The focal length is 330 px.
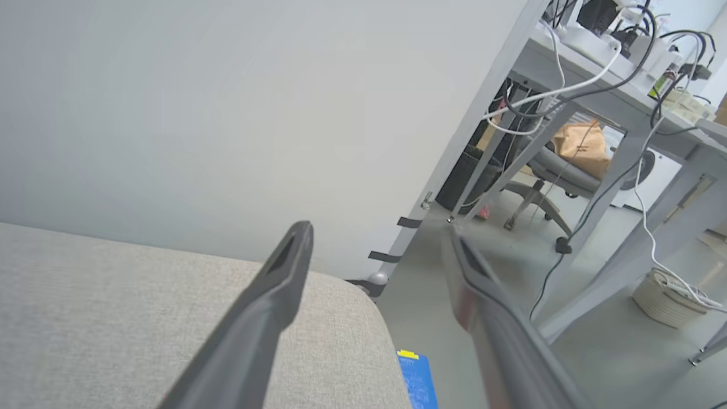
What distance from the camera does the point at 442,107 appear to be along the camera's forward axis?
0.507m

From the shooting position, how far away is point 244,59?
42.6cm

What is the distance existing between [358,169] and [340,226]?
0.403 ft

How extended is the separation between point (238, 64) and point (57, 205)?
0.373m

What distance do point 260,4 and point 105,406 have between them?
0.433m

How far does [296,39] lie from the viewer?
424 millimetres

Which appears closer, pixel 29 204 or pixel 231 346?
pixel 231 346

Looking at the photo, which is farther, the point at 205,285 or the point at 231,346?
the point at 205,285

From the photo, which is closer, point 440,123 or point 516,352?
point 516,352

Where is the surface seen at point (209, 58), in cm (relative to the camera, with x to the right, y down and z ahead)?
(-20.3, -19.1, 41.9)

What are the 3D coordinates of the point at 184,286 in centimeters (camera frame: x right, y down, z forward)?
(-18.7, 8.6, 33.4)

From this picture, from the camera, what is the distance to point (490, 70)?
0.488 metres

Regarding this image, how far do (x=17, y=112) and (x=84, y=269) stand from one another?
300mm

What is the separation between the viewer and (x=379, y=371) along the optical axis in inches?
14.05

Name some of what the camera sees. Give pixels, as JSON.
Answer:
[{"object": "grey desk", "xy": [625, 110]}, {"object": "office chair", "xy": [554, 180]}, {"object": "blue sheet", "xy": [419, 387]}, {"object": "woven basket", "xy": [668, 298]}, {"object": "brown paper bag", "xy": [581, 145]}]

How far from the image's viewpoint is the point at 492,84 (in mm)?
504

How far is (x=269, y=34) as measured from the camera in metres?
0.415

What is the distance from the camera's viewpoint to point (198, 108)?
0.452 metres
